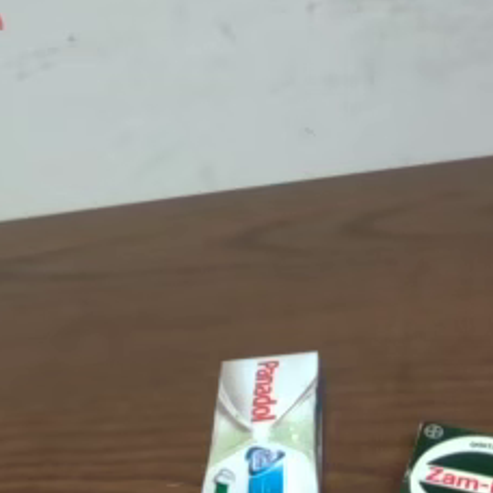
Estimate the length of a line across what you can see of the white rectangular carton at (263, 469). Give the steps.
Actual size ≈ 4.7 cm
Opposite edges: (205, 472), (318, 468)
Size in the image = √((318 − 205)² + (472 − 468)²) = 113 px
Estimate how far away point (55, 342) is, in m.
0.452
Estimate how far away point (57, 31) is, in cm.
55.0
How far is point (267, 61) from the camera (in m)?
0.559
